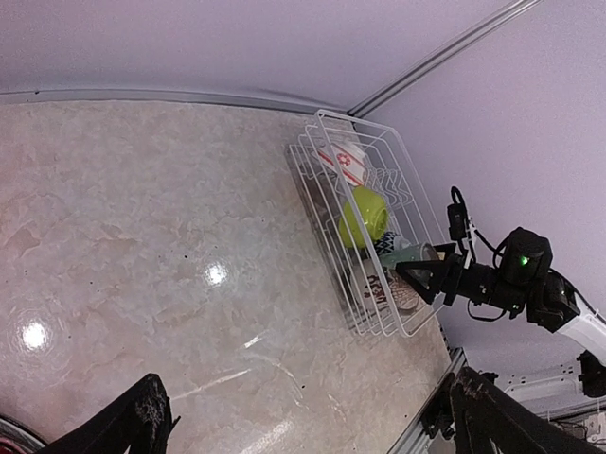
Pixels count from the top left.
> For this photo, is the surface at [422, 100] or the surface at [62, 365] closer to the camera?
the surface at [62, 365]
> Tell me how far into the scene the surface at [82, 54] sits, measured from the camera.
around 33.9 centimeters
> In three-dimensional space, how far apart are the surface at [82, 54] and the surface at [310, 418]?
around 60.5 centimeters
